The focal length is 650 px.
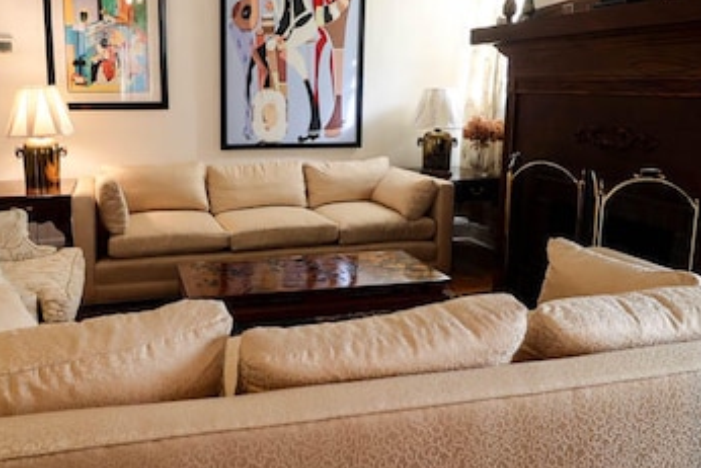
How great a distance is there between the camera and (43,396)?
1.02 metres

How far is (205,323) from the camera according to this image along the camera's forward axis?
1.17 m

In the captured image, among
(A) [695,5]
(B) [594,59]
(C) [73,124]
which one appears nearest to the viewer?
(A) [695,5]

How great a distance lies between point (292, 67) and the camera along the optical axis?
4.40 m

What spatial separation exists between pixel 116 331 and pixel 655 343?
1.09m

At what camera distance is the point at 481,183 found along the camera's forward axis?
4399mm

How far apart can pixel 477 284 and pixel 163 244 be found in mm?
1923

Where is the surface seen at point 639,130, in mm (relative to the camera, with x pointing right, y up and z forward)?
(1246, 457, 3004)

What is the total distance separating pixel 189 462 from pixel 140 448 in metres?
0.08

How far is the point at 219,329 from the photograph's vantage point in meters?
1.18

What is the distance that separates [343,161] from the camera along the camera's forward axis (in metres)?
4.61

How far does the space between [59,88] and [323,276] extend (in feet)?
7.49

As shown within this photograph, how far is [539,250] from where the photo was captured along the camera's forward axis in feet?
12.6

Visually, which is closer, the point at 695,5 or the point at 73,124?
the point at 695,5

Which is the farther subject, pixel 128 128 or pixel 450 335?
pixel 128 128

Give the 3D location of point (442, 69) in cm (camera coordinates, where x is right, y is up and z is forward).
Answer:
(67, 122, 489)

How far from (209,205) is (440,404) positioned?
9.92 ft

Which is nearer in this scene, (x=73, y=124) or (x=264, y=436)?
(x=264, y=436)

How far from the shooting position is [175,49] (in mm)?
4120

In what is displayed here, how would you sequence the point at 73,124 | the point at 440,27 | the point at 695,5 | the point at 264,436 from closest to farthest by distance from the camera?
the point at 264,436 < the point at 695,5 < the point at 73,124 < the point at 440,27

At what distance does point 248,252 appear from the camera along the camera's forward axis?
3.59 m

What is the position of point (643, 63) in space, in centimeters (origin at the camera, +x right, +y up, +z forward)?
(122, 73, 290)

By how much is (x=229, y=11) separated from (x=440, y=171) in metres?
1.78
